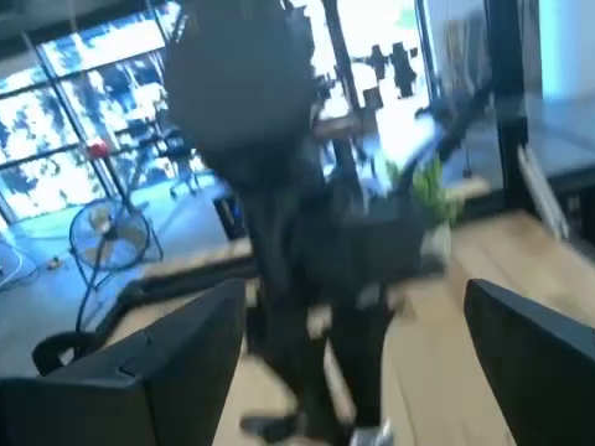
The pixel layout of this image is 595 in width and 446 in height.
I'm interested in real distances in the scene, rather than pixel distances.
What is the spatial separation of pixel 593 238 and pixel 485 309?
0.722m

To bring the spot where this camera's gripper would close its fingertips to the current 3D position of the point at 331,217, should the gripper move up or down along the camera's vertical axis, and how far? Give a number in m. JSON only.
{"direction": "up", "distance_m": 0.023}

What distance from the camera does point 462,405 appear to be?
0.361 meters

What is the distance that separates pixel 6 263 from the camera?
394.3 centimetres

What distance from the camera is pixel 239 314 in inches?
3.92

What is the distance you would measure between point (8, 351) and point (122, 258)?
35.43 inches

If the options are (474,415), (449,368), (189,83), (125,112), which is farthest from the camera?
(125,112)

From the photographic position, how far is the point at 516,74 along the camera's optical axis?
22.15 inches

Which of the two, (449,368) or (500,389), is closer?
(500,389)

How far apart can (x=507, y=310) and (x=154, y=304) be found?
2.423 ft

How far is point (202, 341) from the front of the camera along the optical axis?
7.7 centimetres

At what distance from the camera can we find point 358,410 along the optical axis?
0.227 metres

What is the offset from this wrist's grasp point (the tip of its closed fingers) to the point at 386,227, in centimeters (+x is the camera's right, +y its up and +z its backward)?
(2.3, 1.8, -7.3)

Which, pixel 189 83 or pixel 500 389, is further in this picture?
pixel 189 83

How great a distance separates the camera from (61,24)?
404.7 cm

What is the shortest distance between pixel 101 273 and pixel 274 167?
3.434 metres

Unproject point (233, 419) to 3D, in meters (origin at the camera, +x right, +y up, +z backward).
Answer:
(-0.068, -0.213, -0.436)

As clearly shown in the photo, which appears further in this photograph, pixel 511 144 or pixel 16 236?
pixel 16 236

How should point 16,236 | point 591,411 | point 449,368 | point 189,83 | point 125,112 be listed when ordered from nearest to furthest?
point 591,411, point 189,83, point 449,368, point 125,112, point 16,236

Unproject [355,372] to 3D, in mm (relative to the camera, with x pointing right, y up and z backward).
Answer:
(33, -86, -228)

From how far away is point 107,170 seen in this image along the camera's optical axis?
4.132 metres

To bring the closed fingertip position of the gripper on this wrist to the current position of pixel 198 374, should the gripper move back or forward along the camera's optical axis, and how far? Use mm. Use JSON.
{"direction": "back", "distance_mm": 33}

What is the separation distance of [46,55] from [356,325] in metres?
4.746

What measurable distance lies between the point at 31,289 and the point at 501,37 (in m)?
4.016

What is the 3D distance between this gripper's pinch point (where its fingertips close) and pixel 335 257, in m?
0.091

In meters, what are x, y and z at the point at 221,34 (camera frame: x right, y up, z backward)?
(-0.031, 0.077, -0.167)

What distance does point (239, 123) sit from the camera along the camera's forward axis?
0.526 feet
